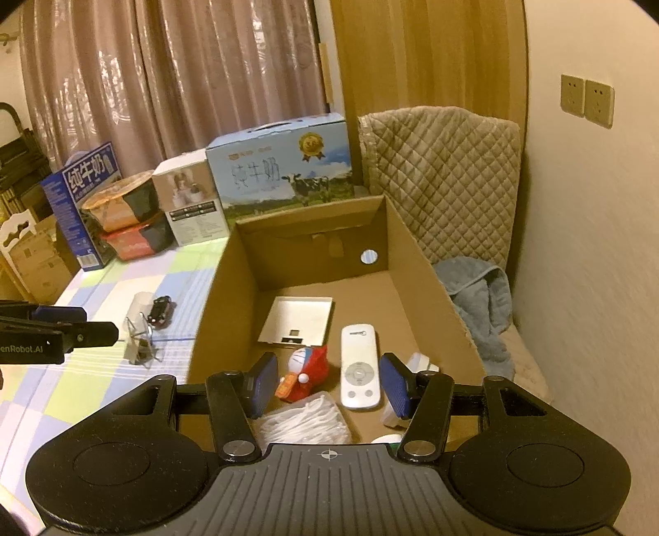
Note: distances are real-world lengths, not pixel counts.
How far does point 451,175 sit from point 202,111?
128.7 centimetres

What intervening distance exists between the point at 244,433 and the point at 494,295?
818 mm

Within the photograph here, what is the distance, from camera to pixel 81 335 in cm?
15.5

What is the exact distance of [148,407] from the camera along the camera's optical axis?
7.2 cm

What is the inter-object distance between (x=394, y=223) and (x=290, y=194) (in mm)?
286

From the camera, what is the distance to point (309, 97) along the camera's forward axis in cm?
131.6

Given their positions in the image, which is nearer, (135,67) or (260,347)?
(260,347)

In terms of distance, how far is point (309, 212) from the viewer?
1.327 feet

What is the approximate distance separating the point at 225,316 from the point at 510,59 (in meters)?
0.853

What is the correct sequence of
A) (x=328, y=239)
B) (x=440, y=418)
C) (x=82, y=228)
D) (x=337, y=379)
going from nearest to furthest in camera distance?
(x=440, y=418), (x=337, y=379), (x=328, y=239), (x=82, y=228)

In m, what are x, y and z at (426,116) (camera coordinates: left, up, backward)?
(-0.224, 0.383, -0.604)

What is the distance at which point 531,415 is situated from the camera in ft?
0.213

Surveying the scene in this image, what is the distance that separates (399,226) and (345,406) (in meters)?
0.216

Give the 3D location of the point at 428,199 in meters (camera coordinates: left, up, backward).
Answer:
(-0.241, 0.207, -0.701)

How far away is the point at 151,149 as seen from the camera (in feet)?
4.455

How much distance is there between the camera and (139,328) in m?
0.457

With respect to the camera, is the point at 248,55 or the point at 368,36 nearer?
the point at 368,36

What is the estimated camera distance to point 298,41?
1.120 m

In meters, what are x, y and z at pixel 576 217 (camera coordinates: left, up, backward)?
(-0.579, 0.160, -0.538)

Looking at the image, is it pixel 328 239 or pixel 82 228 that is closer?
pixel 328 239

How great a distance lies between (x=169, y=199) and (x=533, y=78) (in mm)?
934

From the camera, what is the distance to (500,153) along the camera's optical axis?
625 mm

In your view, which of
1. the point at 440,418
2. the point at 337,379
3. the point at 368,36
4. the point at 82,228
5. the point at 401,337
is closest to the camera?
the point at 440,418
